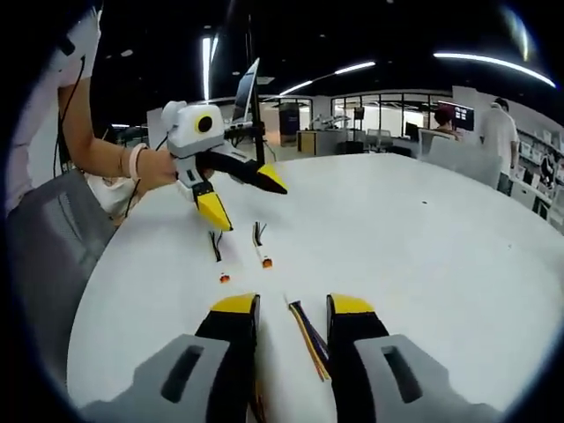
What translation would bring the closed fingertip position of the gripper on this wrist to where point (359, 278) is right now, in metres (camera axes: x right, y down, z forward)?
(0.058, 0.005, 0.036)

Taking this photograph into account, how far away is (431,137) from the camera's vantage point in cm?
142.2

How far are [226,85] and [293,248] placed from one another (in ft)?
19.616

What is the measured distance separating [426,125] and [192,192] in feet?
19.059

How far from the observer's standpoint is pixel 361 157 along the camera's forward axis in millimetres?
756

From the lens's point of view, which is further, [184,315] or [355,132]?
[355,132]

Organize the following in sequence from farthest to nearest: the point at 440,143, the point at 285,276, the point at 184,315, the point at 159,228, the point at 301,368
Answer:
the point at 440,143, the point at 159,228, the point at 285,276, the point at 184,315, the point at 301,368

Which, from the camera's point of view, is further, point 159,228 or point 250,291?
point 159,228

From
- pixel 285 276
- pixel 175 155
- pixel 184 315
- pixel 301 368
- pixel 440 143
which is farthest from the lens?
pixel 440 143

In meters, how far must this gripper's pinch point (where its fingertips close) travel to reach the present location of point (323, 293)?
0.035

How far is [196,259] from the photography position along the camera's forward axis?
19.8cm

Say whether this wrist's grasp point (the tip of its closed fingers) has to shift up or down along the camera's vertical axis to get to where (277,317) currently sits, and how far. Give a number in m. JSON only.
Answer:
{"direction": "down", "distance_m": 0.025}

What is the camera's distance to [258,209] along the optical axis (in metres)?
0.316

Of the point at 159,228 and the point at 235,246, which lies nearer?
the point at 235,246

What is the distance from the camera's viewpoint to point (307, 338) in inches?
4.38

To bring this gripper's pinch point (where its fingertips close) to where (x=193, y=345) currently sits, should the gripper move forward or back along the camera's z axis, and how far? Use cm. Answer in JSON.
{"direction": "back", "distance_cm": 7.4}

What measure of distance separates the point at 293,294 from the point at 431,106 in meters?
6.009

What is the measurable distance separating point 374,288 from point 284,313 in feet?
0.276

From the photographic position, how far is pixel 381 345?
5.1 centimetres

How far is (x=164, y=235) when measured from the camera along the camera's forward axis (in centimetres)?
24.7

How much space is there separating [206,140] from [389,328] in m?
0.289

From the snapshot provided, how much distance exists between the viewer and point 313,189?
39.3cm

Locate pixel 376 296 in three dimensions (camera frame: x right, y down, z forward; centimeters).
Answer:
(7.9, 7.2, 14.2)

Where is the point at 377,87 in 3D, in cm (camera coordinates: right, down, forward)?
(279.7, -399.3, 433.0)

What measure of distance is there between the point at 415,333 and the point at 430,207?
289 millimetres

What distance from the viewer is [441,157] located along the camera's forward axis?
2.385ft

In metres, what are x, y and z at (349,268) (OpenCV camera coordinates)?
(0.063, 0.053, 0.178)
